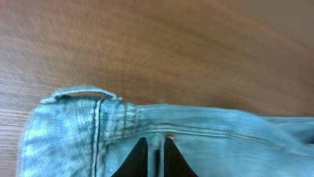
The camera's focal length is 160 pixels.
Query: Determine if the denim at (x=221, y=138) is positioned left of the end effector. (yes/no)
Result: No.
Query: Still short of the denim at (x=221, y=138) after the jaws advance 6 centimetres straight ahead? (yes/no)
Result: Yes.
